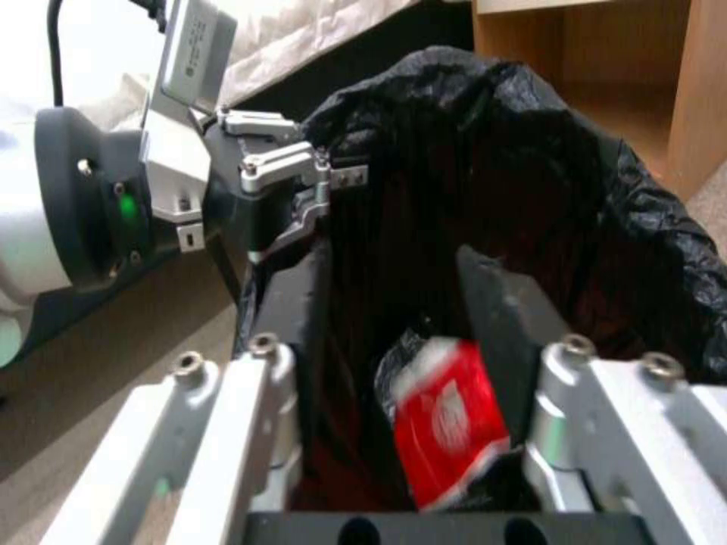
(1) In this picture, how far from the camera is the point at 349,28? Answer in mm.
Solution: Approximately 670 mm
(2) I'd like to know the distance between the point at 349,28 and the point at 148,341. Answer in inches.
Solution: Approximately 26.0 in
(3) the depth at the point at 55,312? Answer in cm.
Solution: Approximately 57.0 cm
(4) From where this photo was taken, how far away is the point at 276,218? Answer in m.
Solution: Approximately 0.208 m
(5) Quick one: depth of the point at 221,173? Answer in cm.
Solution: Approximately 19.9 cm
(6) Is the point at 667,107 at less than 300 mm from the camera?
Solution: Nope
